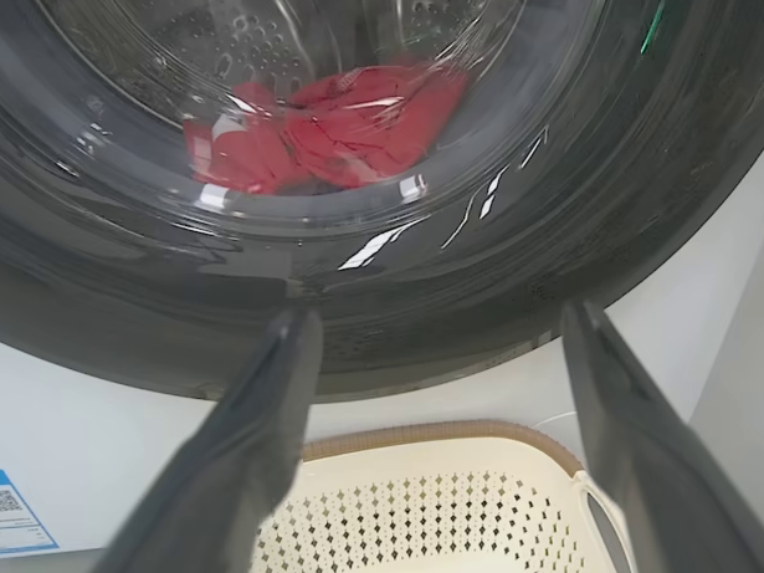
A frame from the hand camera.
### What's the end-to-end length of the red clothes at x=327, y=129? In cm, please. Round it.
16

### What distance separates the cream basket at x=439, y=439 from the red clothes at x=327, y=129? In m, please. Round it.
0.24

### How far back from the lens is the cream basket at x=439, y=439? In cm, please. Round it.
46

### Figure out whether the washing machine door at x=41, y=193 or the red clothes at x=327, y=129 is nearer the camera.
washing machine door

